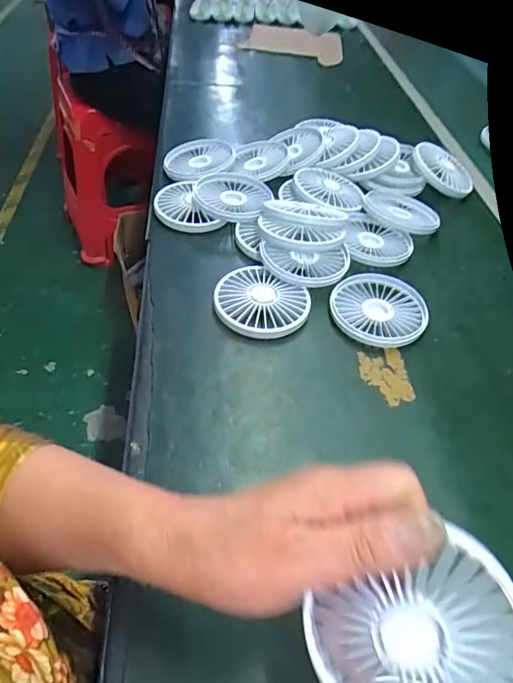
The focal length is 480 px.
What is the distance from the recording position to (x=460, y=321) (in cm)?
45.5

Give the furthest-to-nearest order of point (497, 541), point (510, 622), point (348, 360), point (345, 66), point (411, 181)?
point (345, 66)
point (411, 181)
point (348, 360)
point (497, 541)
point (510, 622)

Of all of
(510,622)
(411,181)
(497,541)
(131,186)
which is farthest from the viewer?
(131,186)

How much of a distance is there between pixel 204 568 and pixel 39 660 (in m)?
0.07

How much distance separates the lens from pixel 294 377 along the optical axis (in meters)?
0.40

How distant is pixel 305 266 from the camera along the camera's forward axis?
0.48 m

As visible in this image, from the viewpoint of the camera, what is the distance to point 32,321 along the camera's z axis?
1.36 m

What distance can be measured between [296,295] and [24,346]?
3.492 feet

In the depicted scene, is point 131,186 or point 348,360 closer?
point 348,360

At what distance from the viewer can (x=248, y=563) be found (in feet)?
0.62

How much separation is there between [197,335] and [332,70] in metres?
0.84

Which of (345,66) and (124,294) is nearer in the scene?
(345,66)

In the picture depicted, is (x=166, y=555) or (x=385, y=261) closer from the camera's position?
(x=166, y=555)

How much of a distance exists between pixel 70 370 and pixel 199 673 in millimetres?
1079

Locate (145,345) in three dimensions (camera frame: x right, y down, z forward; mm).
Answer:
(-96, 3, 411)

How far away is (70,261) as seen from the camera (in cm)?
149.6

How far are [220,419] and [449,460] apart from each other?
0.17 meters

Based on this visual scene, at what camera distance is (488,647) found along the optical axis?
18.5cm

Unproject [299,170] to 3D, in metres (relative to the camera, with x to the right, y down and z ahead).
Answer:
(0.053, -0.214, 0.596)

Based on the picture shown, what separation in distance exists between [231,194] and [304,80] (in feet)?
2.00

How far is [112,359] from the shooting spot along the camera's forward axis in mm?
1257

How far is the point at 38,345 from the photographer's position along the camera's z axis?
4.252ft

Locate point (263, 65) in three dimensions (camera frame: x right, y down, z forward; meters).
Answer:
(0.014, -0.563, 0.973)
